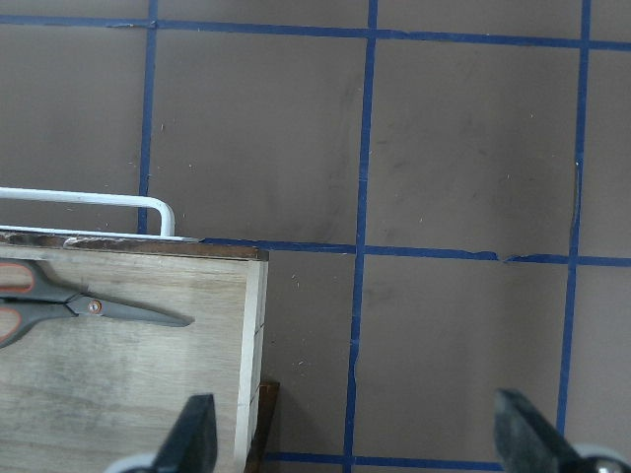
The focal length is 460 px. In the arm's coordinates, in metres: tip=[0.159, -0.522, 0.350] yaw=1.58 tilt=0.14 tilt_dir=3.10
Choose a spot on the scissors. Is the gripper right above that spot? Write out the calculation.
Scissors: at (32, 300)
Spot straight below the gripper: (330, 301)
Error right in the picture ≈ -0.255 m
Error up in the picture ≈ 0.020 m
Picture right, in the arm's axes = (cos(yaw), sin(yaw)) = (cos(1.58), sin(1.58)) = (-0.009, 1.000)
Picture up, in the arm's axes = (-sin(yaw), cos(yaw)) = (-1.000, -0.009)
Move = error right · picture right + error up · picture up = -0.255 · (-0.009, 1.000) + 0.020 · (-1.000, -0.009) = (-0.018, -0.255) m
Target = tip + move = (0.159, -0.522) + (-0.018, -0.255) = (0.141, -0.777) m
Distance to move = √((-0.018)² + (-0.255)²) = 0.256 m
Lined up (within 0.02 m)? 0.256 ≥ 0.02, so no
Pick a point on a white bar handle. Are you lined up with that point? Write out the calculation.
White bar handle: at (7, 192)
Spot straight below the gripper: (330, 301)
Error right in the picture ≈ -0.263 m
Error up in the picture ≈ 0.109 m
Picture right, in the arm's axes = (cos(yaw), sin(yaw)) = (cos(1.58), sin(1.58)) = (-0.009, 1.000)
Picture up, in the arm's axes = (-sin(yaw), cos(yaw)) = (-1.000, -0.009)
Move = error right · picture right + error up · picture up = -0.263 · (-0.009, 1.000) + 0.109 · (-1.000, -0.009) = (-0.107, -0.264) m
Target = tip + move = (0.159, -0.522) + (-0.107, -0.264) = (0.052, -0.786) m
Distance to move = √((-0.107)² + (-0.264)²) = 0.285 m
Lined up (within 0.02 m)? 0.285 ≥ 0.02, so no
